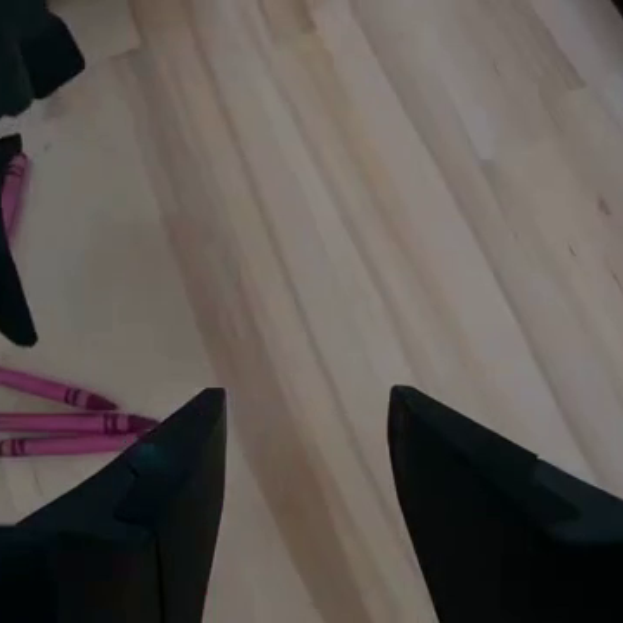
In the camera's view, would moving the gripper a little to the left bring it sideways nearer to the magenta crayon located at (14, 379)?
Answer:
yes
Which side of the magenta crayon located at (14, 379) do I nudge, left or right, so it ends up farther from the middle of the image?
Answer:
right
If the pink crayon located at (99, 423) must end up exactly halfway across the photo, which way does it travel, right or left?
Answer:
right
